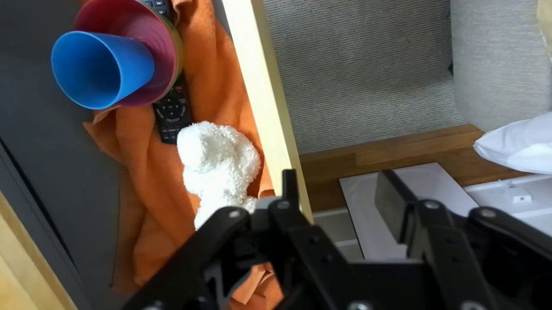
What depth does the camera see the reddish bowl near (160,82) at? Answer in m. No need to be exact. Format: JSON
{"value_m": 0.39}
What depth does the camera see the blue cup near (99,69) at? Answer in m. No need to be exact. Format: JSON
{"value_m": 0.36}
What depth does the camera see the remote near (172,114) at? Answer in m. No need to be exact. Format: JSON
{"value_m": 0.43}
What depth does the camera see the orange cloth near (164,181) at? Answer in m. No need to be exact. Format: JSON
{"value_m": 0.48}
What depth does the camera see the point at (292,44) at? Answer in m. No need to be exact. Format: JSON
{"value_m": 0.96}
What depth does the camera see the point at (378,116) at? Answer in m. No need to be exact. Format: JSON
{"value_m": 1.04}
